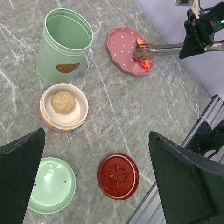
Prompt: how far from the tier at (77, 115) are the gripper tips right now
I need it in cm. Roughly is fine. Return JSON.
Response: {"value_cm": 32}

